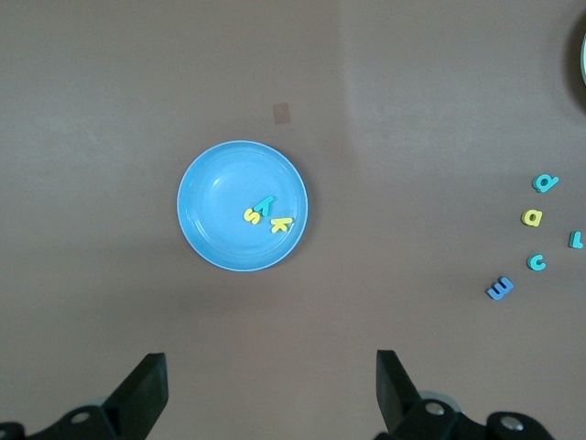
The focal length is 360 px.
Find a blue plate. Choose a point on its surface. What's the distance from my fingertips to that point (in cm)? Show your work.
Where the fingertips would meet: pixel (273, 358), depth ≈ 16.4 cm
Blue plate: pixel (234, 174), depth ≈ 54.4 cm
Ahead = object depth - fingertip depth = 54.4 - 16.4 = 38.0 cm
Right of the fingertips ≈ -8.3 cm
Down from the fingertips ≈ -13.8 cm
Straight-line distance = √(ahead² + right² + down²) = √(38.0² + (-8.3)² + (-13.8)²) = 41.3 cm
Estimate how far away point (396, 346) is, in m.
0.580
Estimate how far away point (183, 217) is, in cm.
53.8
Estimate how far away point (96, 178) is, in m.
0.555
